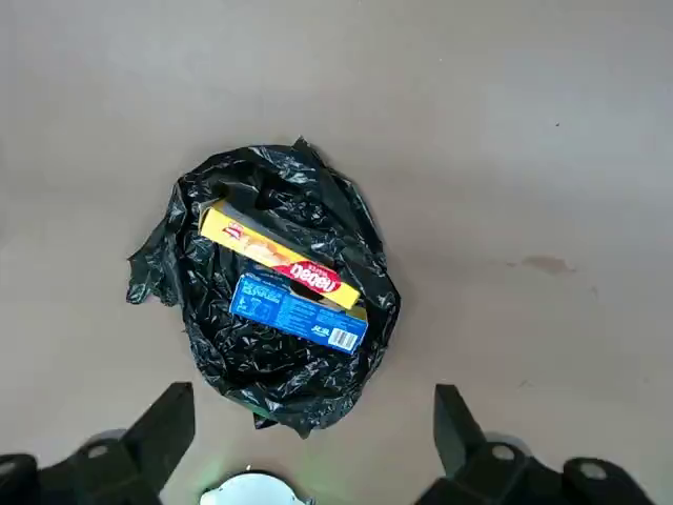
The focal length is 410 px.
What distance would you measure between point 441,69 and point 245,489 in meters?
0.69

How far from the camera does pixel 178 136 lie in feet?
1.67

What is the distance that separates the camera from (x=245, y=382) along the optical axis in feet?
1.87

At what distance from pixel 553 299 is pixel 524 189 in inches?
7.01

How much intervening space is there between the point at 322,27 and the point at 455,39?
15.9 cm

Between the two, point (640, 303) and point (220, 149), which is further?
point (640, 303)

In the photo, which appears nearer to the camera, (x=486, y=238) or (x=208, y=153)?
(x=208, y=153)

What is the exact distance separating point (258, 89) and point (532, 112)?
0.34 m

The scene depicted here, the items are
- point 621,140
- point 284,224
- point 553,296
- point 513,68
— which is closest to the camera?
point 284,224

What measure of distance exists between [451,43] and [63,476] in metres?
0.53

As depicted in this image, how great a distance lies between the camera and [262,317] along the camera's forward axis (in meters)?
0.53

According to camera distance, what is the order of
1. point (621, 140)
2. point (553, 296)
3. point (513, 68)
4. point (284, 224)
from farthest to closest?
point (553, 296), point (621, 140), point (513, 68), point (284, 224)

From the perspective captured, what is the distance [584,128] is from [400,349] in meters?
0.39

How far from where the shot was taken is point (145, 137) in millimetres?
508

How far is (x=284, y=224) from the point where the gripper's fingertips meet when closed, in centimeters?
32.2

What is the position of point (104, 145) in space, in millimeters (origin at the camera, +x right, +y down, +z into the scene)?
(-294, -142, 510)

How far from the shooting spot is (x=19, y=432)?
0.66 m

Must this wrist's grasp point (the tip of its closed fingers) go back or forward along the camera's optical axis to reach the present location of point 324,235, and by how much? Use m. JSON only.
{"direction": "forward", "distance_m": 0.309}

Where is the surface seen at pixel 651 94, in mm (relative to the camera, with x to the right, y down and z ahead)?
(394, -207, 510)

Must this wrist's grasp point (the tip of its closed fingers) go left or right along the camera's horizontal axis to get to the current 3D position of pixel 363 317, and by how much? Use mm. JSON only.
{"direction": "right", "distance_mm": 41}

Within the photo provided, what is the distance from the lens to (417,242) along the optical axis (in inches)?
22.35

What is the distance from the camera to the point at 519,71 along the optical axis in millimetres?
496

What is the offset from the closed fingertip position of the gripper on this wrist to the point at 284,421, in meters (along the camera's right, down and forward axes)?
(-0.066, 0.174, 0.403)

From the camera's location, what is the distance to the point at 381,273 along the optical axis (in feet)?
1.67

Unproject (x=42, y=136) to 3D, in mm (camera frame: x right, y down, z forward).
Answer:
(-369, -152, 504)

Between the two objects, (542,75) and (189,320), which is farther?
(189,320)

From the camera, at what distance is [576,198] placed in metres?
0.55
